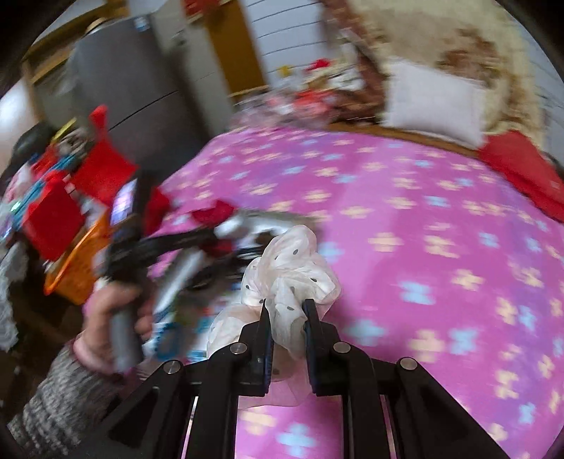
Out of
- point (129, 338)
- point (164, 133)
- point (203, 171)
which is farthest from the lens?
point (164, 133)

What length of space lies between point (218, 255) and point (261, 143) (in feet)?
1.693

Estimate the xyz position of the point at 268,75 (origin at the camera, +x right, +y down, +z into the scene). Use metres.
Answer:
(-0.090, -1.005, 0.951)

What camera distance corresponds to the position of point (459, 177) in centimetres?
36.7

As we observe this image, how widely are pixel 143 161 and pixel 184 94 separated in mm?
650

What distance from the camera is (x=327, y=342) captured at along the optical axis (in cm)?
8.5

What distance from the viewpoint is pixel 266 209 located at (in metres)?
0.436

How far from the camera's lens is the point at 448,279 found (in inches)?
9.60

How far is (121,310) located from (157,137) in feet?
4.542

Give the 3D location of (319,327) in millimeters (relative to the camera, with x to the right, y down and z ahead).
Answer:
(16, 36, 95)

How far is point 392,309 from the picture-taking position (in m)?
0.246

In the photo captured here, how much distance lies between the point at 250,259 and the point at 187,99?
1651 mm

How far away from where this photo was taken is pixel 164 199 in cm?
48.5

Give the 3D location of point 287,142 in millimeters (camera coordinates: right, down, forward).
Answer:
(11, -351, 646)

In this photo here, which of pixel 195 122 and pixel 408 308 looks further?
pixel 195 122

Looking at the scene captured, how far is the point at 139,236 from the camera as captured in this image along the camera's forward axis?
0.590 feet

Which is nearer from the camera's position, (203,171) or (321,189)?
(321,189)

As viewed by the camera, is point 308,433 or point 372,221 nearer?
point 308,433

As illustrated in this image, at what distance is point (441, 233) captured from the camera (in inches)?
11.59

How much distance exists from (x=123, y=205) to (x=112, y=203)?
305mm

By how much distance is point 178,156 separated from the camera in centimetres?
129.5

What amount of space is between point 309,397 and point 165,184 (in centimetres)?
77.2

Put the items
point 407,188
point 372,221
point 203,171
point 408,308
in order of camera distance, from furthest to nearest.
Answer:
point 203,171
point 407,188
point 372,221
point 408,308
